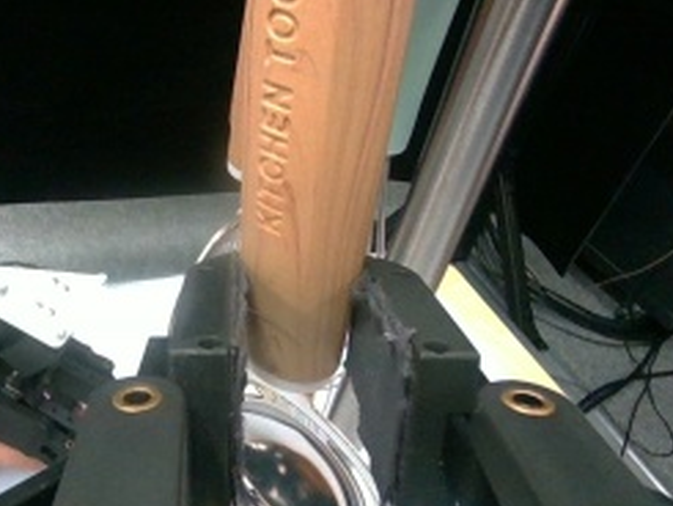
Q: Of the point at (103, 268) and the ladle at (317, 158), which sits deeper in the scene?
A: point at (103, 268)
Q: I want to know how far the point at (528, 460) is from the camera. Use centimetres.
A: 6.5
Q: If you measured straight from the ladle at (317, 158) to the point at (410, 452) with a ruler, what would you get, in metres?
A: 0.042
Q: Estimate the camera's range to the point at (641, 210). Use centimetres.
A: 153.8
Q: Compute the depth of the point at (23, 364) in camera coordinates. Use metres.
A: 0.289
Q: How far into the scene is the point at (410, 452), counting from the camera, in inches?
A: 3.2
